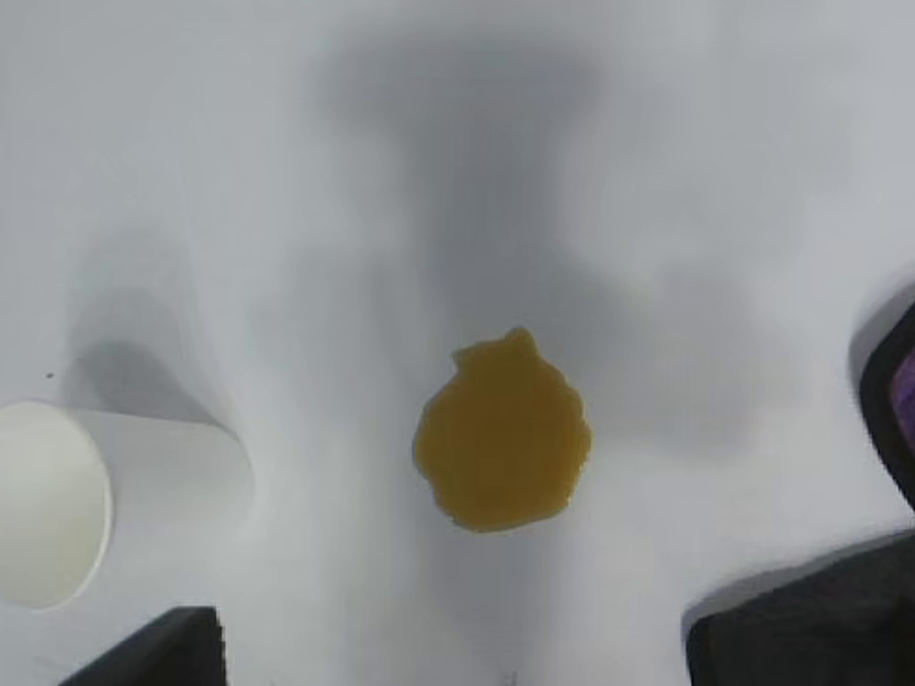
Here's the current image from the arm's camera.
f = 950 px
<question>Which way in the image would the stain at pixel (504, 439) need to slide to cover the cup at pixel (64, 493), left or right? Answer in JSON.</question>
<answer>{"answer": "left"}</answer>
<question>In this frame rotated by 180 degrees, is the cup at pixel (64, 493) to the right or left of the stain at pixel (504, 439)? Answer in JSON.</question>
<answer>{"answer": "right"}</answer>
